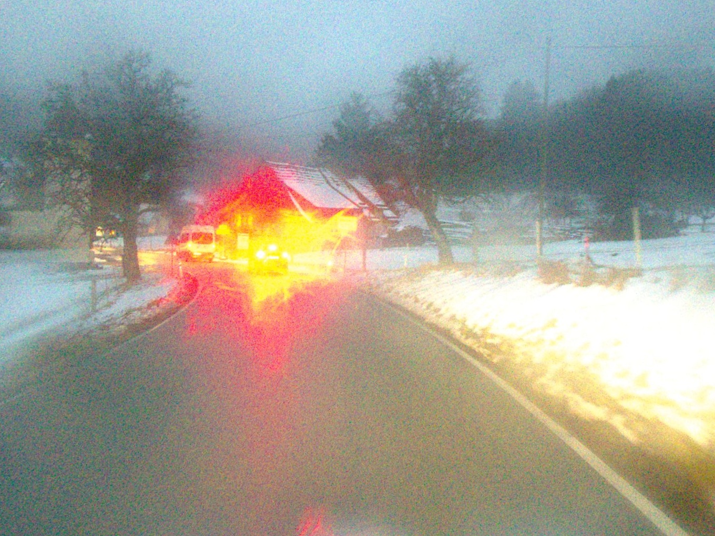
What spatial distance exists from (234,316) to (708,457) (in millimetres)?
15548

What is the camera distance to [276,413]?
819cm

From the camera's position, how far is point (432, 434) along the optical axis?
7.22 metres

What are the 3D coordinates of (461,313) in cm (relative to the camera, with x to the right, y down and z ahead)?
(209, 87, 1692)

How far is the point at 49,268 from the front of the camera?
53.5 metres

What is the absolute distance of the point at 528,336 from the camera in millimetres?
11926

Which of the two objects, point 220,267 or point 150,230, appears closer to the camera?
point 150,230

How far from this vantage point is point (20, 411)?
8627 mm

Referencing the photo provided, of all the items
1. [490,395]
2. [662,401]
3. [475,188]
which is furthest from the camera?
[475,188]

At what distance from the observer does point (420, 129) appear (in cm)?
2850

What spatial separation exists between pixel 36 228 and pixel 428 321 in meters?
40.8

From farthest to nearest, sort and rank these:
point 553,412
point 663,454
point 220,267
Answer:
point 220,267, point 553,412, point 663,454

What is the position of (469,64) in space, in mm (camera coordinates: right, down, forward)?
(3857, -6677, 28859)

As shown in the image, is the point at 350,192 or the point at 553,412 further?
the point at 350,192

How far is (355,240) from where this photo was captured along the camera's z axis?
134ft

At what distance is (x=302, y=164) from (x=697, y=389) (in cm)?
3464

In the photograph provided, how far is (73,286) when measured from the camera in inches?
1874

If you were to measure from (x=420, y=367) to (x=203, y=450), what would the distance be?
191 inches

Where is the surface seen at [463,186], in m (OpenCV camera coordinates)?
(3.53, -2.58, 27.91)

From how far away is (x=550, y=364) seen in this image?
981 centimetres

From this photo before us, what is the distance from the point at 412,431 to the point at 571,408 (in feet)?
5.61

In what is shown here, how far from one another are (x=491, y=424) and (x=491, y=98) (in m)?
23.0

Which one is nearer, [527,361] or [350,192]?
[527,361]
